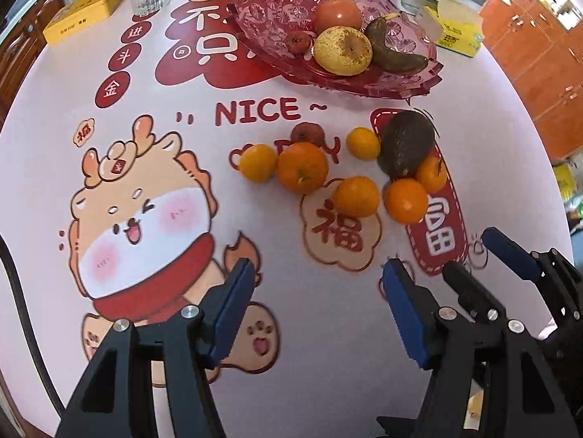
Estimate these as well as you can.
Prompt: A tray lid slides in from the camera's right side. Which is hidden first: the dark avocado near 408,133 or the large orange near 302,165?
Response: the dark avocado

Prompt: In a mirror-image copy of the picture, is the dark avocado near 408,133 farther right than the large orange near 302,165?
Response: no

